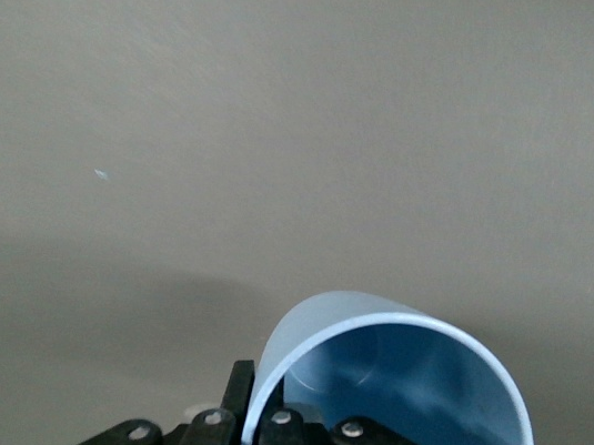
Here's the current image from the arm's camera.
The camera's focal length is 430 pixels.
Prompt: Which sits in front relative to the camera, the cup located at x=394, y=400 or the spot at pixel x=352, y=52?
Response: The cup located at x=394, y=400 is the nearer one.

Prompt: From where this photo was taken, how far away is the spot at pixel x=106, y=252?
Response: It's 330mm away.

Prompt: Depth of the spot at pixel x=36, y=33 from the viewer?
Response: Around 318mm.

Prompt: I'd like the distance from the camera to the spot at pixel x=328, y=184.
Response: Estimated at 320mm.

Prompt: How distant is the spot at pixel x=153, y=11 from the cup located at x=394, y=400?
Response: Around 302mm, point to point.

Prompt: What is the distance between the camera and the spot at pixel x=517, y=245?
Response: It's about 319mm away.

